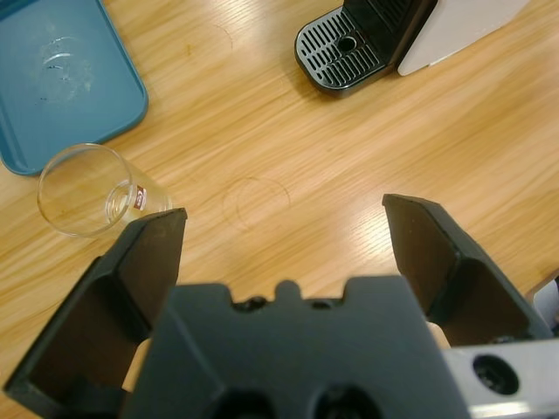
camera range to the blue tray seen at (52, 97) - 29 centimeters
the spot at pixel (35, 156) distance from viewpoint - 28 centimeters
estimated depth of the spot at pixel (272, 83) - 30 centimeters
the spot at pixel (189, 122) camera distance - 29 centimeters
